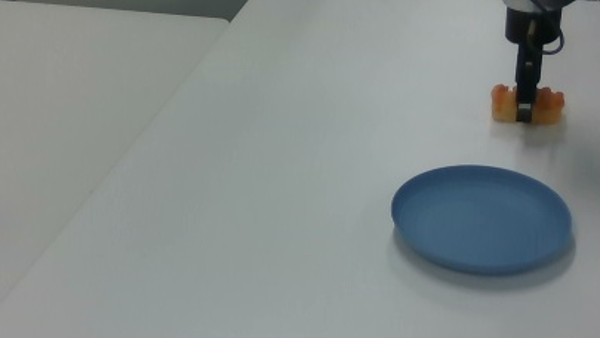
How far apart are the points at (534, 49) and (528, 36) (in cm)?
2.2
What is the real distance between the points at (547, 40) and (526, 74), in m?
0.06
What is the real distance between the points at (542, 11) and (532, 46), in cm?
5.2
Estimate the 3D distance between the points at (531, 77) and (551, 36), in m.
0.07
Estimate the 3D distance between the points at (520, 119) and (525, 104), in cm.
2.6
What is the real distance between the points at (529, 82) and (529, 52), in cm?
4.4
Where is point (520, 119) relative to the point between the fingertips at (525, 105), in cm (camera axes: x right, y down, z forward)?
-2.1, 2.5, -4.3
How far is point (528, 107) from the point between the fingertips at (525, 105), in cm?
6.2
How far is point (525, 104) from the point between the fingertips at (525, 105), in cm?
6.4
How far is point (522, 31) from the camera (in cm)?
128.2
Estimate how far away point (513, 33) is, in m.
1.29
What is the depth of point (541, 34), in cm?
127.6
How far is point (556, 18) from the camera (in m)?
1.27
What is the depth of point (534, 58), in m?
1.29
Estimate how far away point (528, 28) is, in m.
1.27
